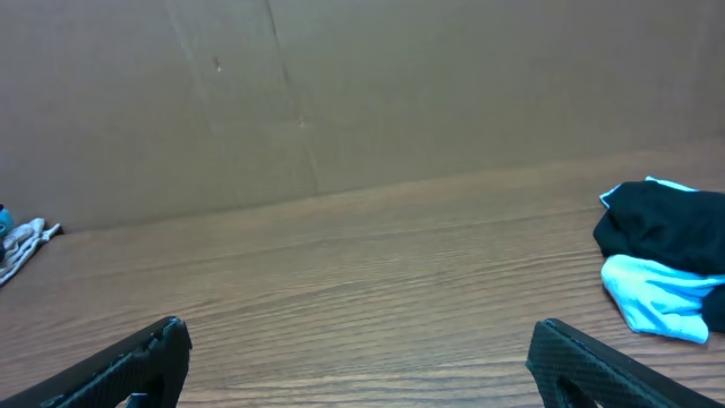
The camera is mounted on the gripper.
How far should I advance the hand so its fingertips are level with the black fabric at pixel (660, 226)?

22.5 centimetres

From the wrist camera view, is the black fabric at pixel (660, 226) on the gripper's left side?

no

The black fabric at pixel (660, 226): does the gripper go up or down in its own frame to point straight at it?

down

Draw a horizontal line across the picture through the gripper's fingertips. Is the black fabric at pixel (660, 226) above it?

yes

